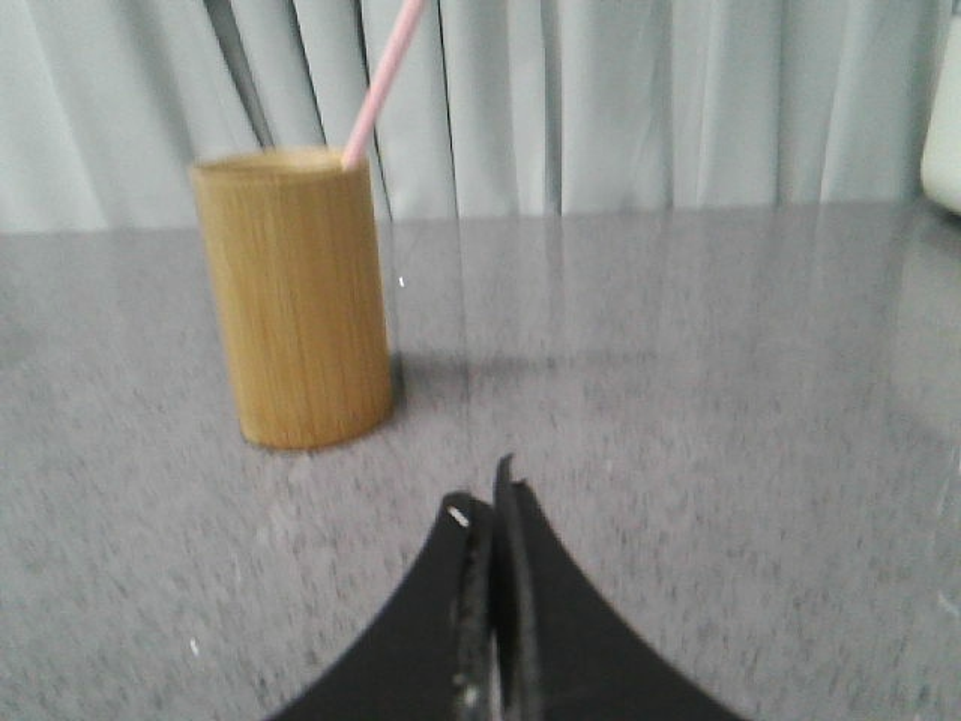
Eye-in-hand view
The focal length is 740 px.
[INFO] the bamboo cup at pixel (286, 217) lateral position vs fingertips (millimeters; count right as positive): -86
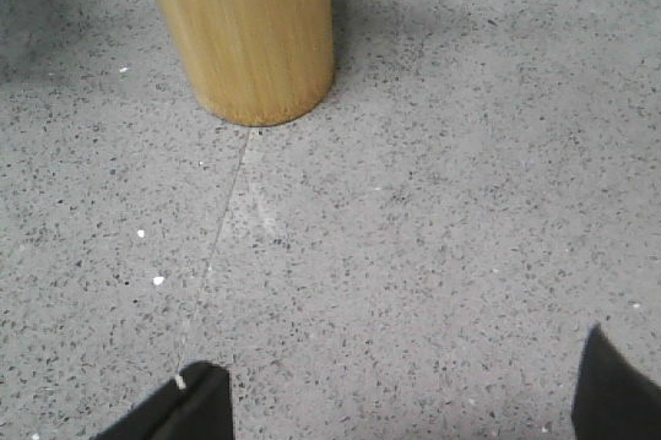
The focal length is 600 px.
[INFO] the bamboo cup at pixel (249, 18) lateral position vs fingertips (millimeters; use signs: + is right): -64
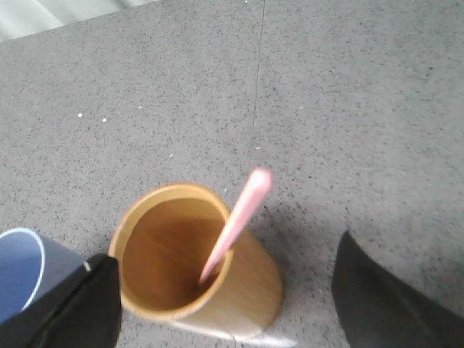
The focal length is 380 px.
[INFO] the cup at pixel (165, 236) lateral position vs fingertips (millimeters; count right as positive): -40
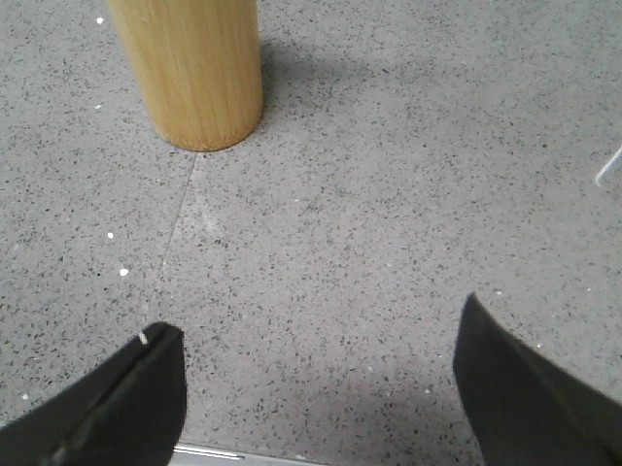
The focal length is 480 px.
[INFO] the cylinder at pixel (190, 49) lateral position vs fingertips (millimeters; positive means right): -66
